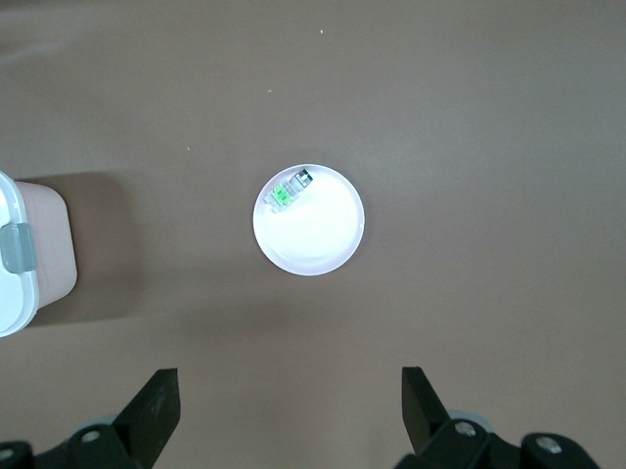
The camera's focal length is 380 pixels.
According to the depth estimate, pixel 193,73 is 63 centimetres from the camera.
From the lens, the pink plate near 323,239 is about 64 centimetres away.
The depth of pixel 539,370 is 66 centimetres.
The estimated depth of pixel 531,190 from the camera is 64 centimetres.
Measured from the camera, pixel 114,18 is 62 centimetres away.
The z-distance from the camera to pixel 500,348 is 66 centimetres.
